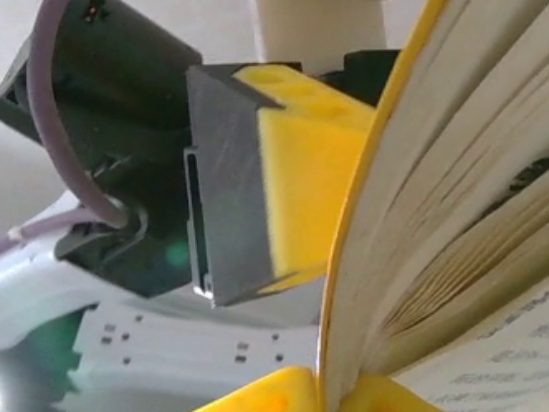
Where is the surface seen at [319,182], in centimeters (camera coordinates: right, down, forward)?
(0.9, -0.4, 12.3)

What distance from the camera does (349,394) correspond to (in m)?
0.084

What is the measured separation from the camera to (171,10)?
642 millimetres

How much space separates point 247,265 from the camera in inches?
5.37

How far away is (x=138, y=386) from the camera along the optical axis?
50.0cm

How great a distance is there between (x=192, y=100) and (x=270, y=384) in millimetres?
83

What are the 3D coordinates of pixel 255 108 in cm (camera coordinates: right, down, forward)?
(-0.4, -1.9, 12.6)

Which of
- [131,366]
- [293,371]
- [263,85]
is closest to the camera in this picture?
[293,371]

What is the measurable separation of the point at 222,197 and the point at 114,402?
0.423 m

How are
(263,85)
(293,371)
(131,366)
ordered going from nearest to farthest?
(293,371) → (263,85) → (131,366)

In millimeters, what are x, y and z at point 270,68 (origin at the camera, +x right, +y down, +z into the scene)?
(-1, -33, 157)

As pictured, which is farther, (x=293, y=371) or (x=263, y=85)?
(x=263, y=85)

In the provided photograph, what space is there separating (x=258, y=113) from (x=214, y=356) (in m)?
0.403

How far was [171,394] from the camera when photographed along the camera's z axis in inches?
20.07

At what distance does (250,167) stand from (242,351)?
39.6 cm

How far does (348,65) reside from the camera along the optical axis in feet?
0.677

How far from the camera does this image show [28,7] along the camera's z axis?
0.636 metres

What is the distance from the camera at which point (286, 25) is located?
20.5 centimetres

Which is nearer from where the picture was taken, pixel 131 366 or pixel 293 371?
pixel 293 371

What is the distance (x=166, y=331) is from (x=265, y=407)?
436 mm

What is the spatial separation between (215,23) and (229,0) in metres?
0.028

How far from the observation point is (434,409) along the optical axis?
7.9cm
